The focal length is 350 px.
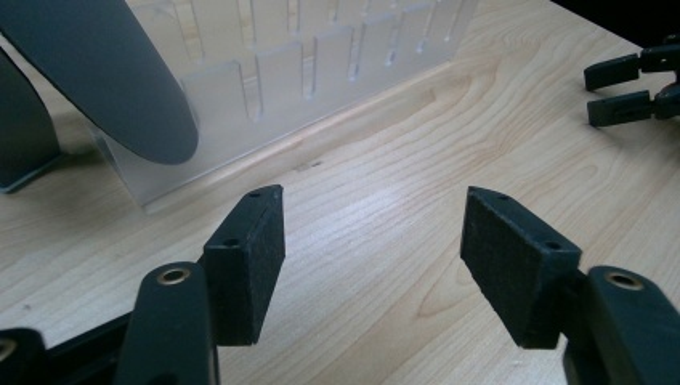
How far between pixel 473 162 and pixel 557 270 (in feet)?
0.88

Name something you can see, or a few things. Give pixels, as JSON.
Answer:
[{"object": "rack", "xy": [321, 66]}]

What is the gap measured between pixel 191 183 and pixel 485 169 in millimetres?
255

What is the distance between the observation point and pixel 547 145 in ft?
1.15

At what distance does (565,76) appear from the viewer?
16.97 inches

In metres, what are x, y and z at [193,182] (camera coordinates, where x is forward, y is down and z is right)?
(0.268, -0.008, -0.113)

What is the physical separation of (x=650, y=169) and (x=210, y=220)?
0.41 m

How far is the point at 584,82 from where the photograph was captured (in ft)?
1.40

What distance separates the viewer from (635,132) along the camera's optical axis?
0.38 meters

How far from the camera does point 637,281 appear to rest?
67 mm

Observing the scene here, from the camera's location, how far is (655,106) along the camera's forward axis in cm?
33.2

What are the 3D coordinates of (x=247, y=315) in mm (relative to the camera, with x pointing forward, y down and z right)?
(77, 27, -20)

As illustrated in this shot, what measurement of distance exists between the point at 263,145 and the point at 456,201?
17.2 cm

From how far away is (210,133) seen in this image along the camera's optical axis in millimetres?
252

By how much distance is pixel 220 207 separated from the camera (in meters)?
0.26
